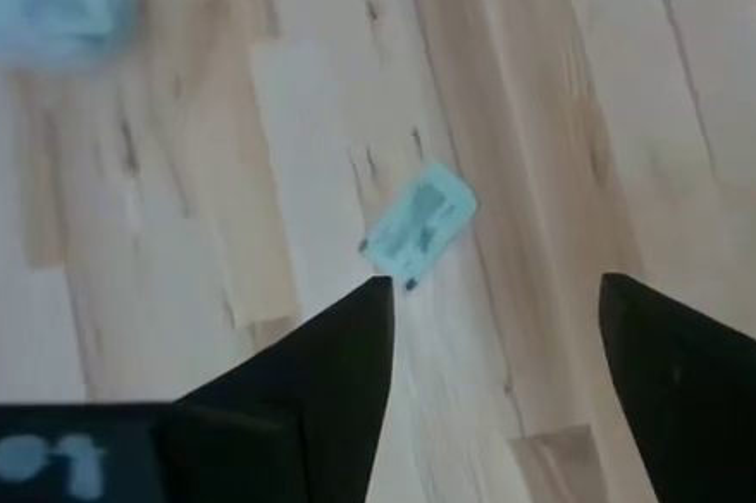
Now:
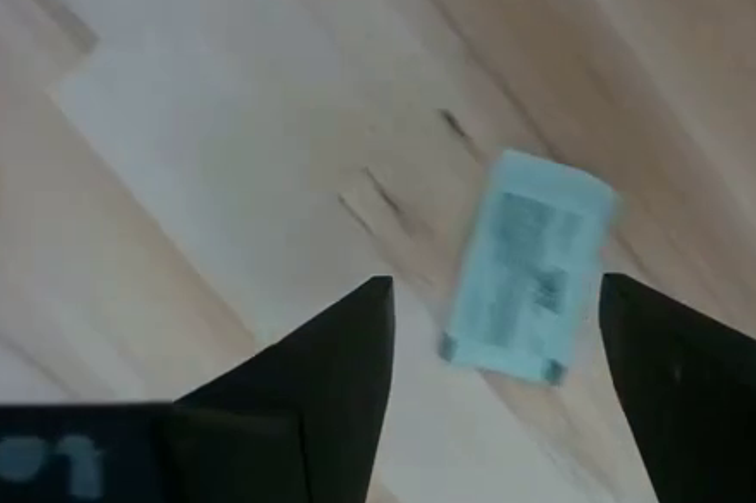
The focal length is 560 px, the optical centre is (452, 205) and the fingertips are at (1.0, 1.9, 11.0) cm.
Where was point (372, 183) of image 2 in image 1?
[367, 151]
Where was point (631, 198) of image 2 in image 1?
[487, 213]
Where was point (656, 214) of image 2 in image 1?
[495, 225]
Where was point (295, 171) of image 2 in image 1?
[336, 132]
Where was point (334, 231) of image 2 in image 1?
[340, 167]
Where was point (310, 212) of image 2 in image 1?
[334, 154]
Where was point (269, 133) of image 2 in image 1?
[334, 110]
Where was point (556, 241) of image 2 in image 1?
[440, 214]
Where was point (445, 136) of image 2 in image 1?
[410, 142]
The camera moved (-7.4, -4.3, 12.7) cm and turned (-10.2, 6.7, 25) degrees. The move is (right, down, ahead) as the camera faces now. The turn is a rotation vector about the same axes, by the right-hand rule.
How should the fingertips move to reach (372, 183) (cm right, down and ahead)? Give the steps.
Match in image 1: (367, 151)
Lens distortion: small
Corrected for the turn = (367, 151) rotated by (10.2, -6.7, -25) degrees = (259, 106)
Shift in x = 259 − 372 = -113 px
Pixels from centre = 259 − 452 = -193 px
Depth = (focal length × move right − pixels from centre × move ahead) / shift = (560 × (-7.4) − (-193) × 12.7) / (-113) = (-4144 − (-2451.1)) / (-113) = -1692.9 / (-113) = 15.0 cm
Right of the camera = (x − centre x) × depth / focal length = (372 − 452) × 15.0 / 560 = -2.1 cm
Down from the camera = (y − centre y) × depth / focal length = (183 − 205) × 15.0 / 560 = -0.6 cm
From the fingertips = (right, down, depth) − fingertips = (-2.1, -0.6, 15.0) − (1.0, 1.9, 11.0) = (-3.1, -2.5, 4.0) cm
Would the fingertips close on that exact spot? no
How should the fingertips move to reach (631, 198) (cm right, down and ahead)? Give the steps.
Match in image 1: (487, 213)
Lens distortion: small
Corrected for the turn = (487, 213) rotated by (10.2, -6.7, -25) degrees = (402, 114)
Shift in x = 402 − 631 = -229 px
Pixels from centre = 402 − 452 = -50 px
Depth = (focal length × move right − pixels from centre × move ahead) / shift = (560 × (-7.4) − (-50) × 12.7) / (-229) = (-4144 − (-635)) / (-229) = -3509 / (-229) = 15.3 cm
Right of the camera = (x − centre x) × depth / focal length = (631 − 452) × 15.3 / 560 = 4.9 cm
Down from the camera = (y − centre y) × depth / focal length = (198 − 205) × 15.3 / 560 = -0.2 cm
From the fingertips = (right, down, depth) − fingertips = (4.9, -0.2, 15.3) − (1.0, 1.9, 11.0) = (3.9, -2.1, 4.3) cm
Would the fingertips close on that exact spot? no
